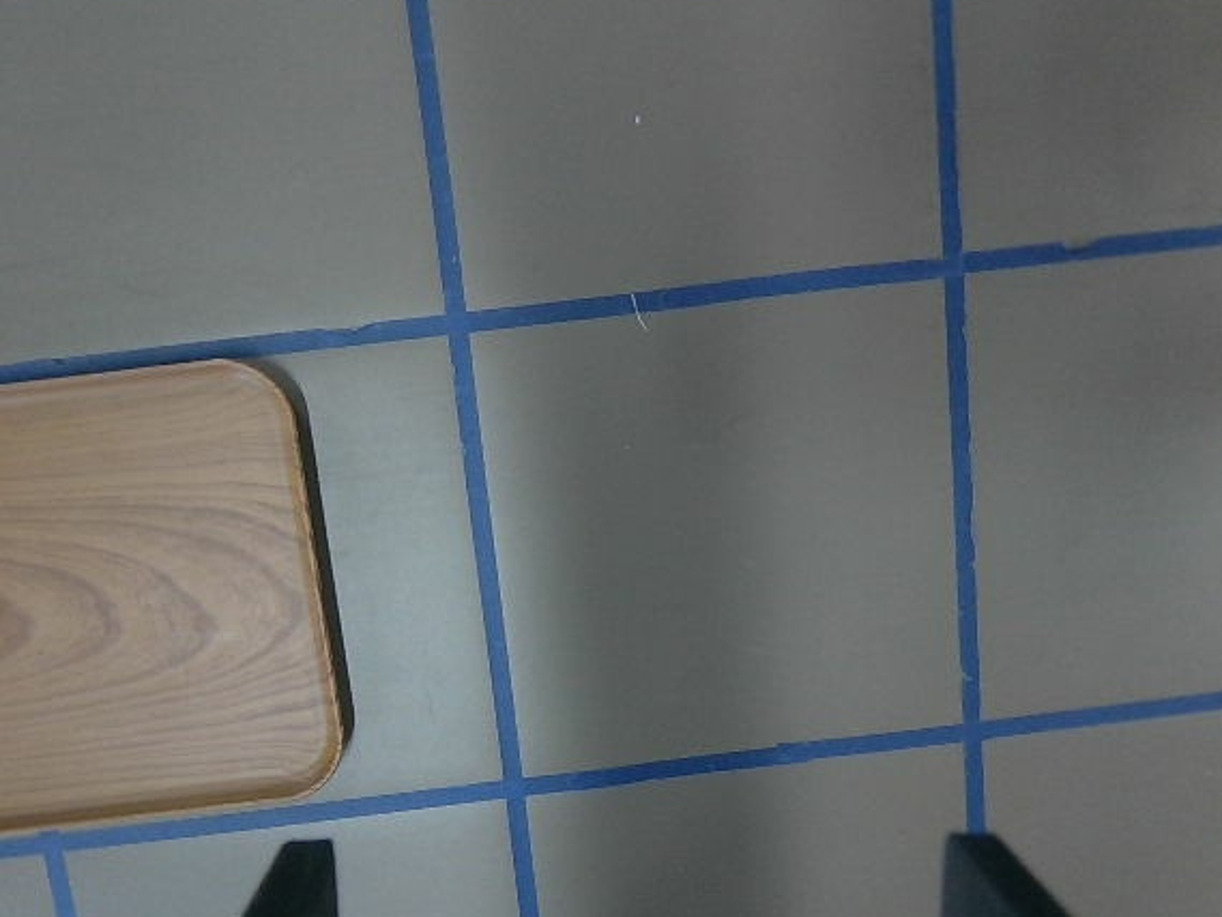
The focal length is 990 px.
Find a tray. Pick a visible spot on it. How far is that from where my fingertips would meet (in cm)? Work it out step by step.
Where the fingertips would meet: pixel (632, 860), depth ≈ 16.0 cm
Tray: pixel (99, 641), depth ≈ 49.6 cm
Forward = object depth - fingertip depth = 49.6 - 16.0 = 33.6 cm
Right of the fingertips ≈ -24.1 cm
Down from the fingertips ≈ 1.3 cm
Total distance = sqrt(forward^2 + right^2 + down^2) = sqrt(33.6^2 + (-24.1)^2 + 1.3^2) = 41.4 cm
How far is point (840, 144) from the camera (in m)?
0.47
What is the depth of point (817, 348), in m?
0.48
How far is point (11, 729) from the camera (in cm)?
50.2
